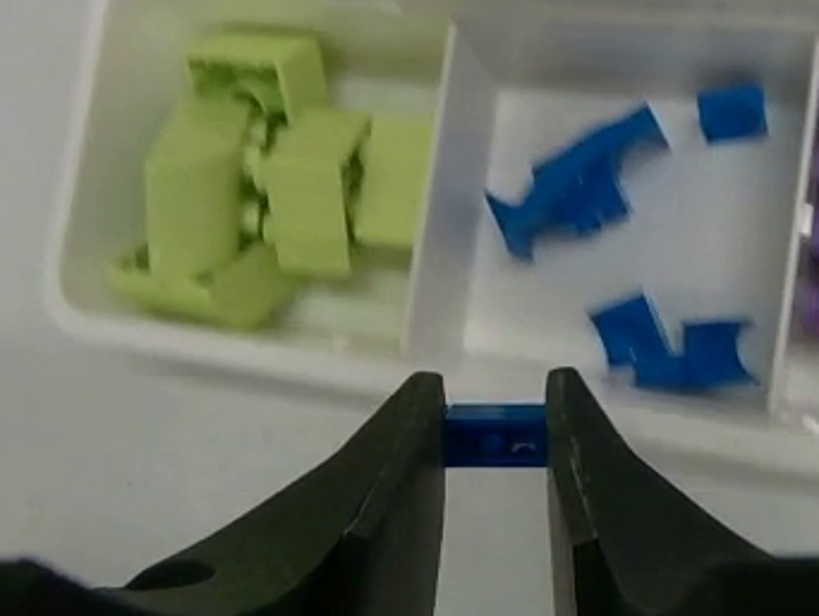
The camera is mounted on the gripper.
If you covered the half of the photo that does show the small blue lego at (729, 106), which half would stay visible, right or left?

Left

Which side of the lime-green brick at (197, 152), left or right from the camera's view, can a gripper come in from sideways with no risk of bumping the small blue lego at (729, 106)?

Left

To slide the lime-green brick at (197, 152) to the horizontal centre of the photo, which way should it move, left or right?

Right

